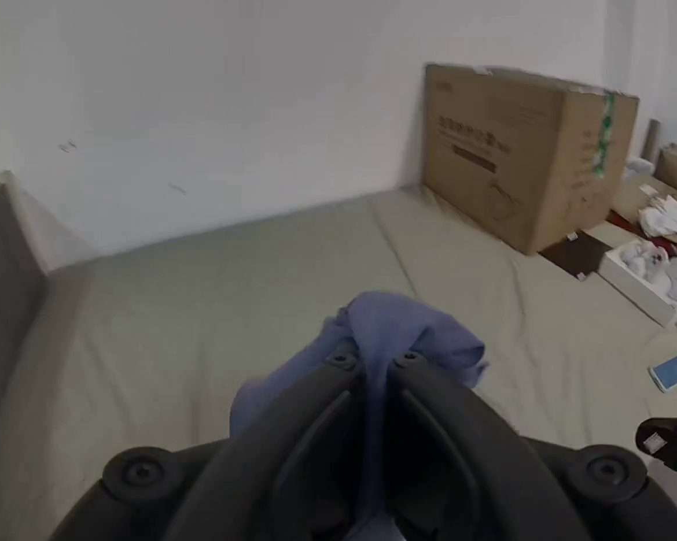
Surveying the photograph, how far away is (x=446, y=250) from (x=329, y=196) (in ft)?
1.605

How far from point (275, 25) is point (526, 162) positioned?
0.837 meters

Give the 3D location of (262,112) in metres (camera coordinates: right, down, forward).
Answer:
(-0.245, -0.481, 0.925)

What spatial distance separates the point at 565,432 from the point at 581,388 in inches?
4.43

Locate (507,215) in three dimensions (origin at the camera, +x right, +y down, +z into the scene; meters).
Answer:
(0.512, -0.154, 0.898)

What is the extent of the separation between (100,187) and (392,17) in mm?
1118

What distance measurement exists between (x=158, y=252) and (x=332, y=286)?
59.5cm

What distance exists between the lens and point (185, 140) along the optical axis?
0.888m

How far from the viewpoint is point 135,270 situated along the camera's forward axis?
909 millimetres

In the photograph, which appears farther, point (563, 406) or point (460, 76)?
point (460, 76)

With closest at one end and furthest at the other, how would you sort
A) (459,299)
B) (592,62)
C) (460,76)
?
(459,299), (460,76), (592,62)

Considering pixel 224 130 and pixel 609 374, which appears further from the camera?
pixel 224 130

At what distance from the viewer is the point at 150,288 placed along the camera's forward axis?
2.760 feet

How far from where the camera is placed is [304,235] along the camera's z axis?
40.17 inches

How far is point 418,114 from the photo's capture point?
3.676 ft

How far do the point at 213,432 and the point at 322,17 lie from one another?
110.3 cm

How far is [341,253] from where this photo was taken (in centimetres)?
94.1

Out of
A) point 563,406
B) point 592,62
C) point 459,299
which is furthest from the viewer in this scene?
point 592,62

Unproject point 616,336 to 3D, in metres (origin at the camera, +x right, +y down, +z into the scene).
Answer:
(0.639, 0.194, 0.587)

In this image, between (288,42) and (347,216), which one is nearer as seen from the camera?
(288,42)

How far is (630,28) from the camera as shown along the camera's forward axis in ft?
3.514

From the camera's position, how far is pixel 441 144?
109.4cm

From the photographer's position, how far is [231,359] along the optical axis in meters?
0.660
